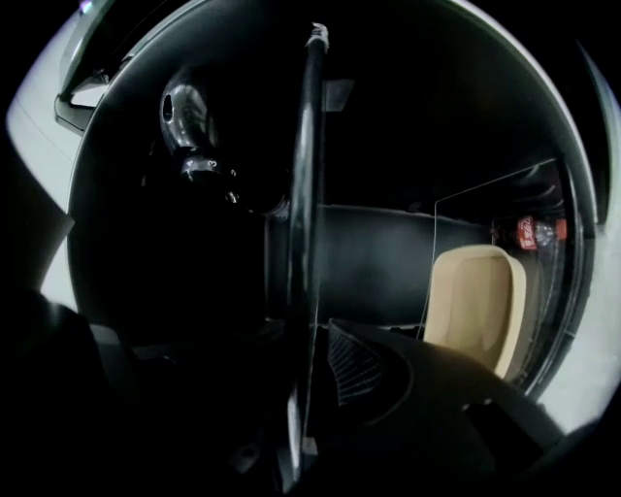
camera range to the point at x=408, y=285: 30.7 cm.
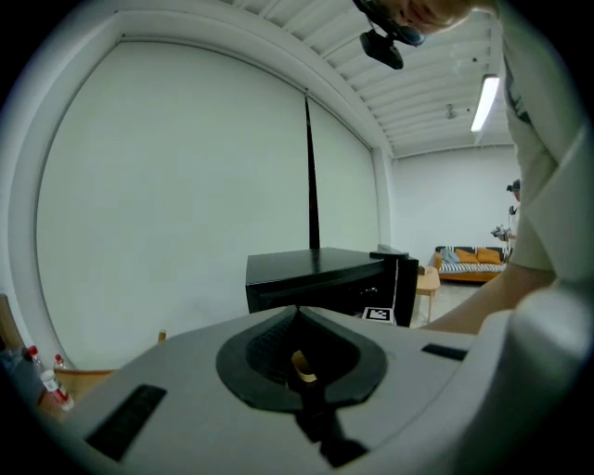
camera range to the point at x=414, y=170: 260.6 cm.
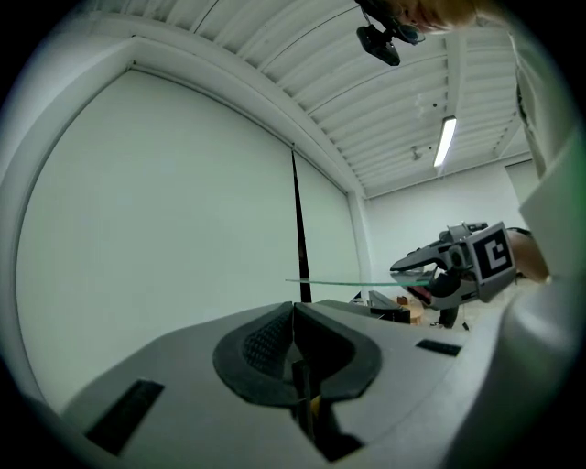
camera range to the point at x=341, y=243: 207.7 cm.
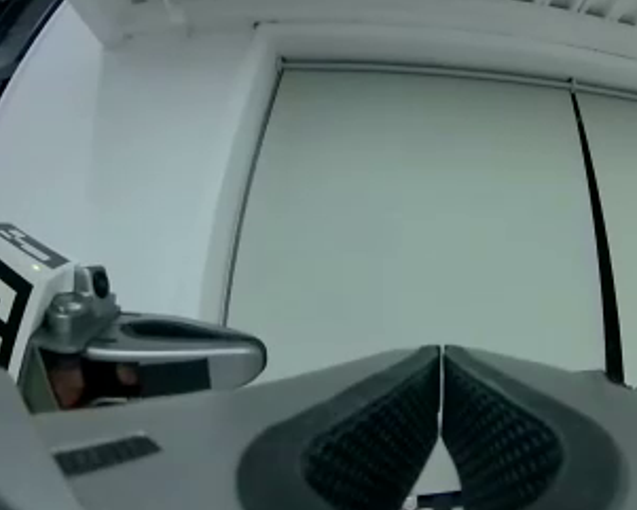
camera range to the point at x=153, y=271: 152.1 cm.
